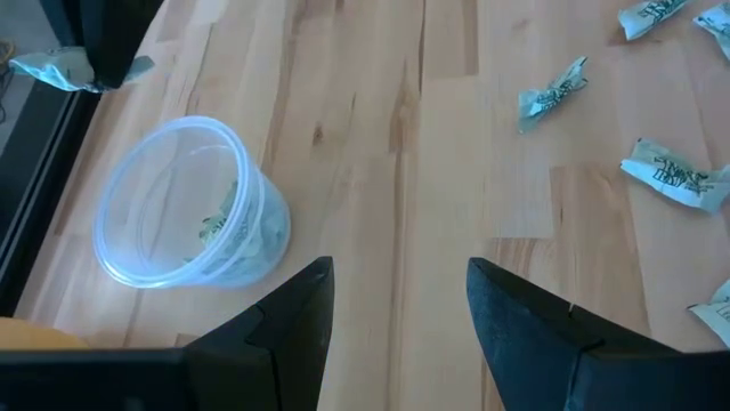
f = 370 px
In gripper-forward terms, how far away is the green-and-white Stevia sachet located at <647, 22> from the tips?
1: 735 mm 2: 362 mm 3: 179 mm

3

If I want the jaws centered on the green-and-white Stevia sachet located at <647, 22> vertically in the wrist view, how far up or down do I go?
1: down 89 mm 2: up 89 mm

2

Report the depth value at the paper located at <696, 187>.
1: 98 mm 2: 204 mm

2

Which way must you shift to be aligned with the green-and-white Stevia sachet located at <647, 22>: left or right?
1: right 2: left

1

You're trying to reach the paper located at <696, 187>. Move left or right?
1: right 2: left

1

